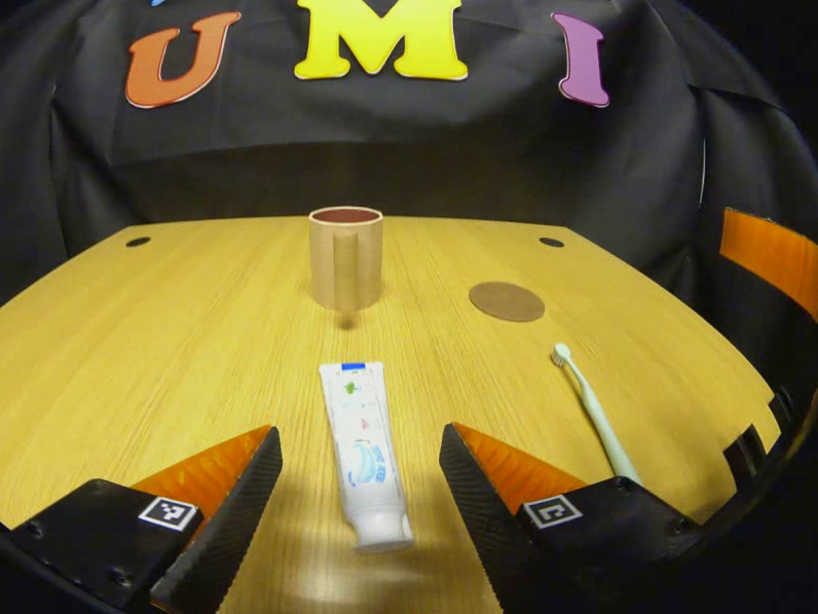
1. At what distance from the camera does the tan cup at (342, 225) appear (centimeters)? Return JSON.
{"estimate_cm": 27.1}
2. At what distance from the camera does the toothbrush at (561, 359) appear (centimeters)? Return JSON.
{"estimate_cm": 24.7}
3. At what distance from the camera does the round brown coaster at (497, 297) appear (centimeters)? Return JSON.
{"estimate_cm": 35.7}
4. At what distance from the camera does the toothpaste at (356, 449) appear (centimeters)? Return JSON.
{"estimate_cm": 16.5}
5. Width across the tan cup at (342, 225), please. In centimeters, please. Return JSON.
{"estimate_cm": 6.6}
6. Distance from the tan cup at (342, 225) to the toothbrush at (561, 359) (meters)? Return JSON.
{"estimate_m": 0.233}
